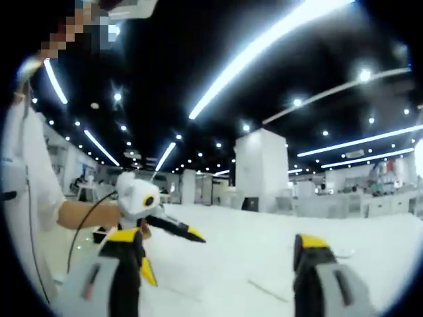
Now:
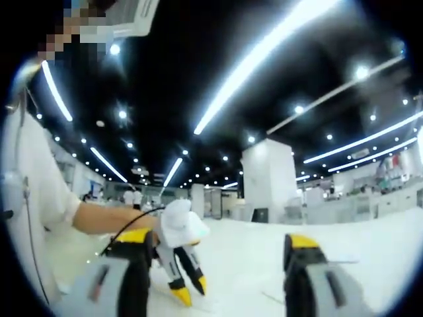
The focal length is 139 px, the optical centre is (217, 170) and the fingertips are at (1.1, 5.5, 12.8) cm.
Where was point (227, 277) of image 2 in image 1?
[215, 266]
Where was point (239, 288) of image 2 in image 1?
[228, 278]
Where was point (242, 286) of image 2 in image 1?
[230, 276]
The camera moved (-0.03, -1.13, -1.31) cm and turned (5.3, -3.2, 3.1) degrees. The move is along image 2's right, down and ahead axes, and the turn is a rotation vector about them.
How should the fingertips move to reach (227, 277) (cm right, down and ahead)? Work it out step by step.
Same point in image 1: (215, 266)
Lens distortion: too large to triangulate
Estimated depth: about 28.1 cm
Right of the camera: about 2.6 cm
Down from the camera: about 27.6 cm
From the fingertips = (right, down, depth) - fingertips = (2.6, 27.6, 28.1) - (1.1, 5.5, 12.8) = (1.5, 22.1, 15.3) cm
If I closed now, would that point be between the fingertips? no
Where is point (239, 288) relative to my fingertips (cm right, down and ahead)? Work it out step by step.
Same point in image 1: (228, 278)
Lens distortion: too large to triangulate
Estimated depth: about 22.1 cm
Right of the camera: about 4.9 cm
Down from the camera: about 26.0 cm
From the fingertips = (right, down, depth) - fingertips = (4.9, 26.0, 22.1) - (1.1, 5.5, 12.8) = (3.8, 20.5, 9.3) cm
If I closed now, would that point be between the fingertips? no
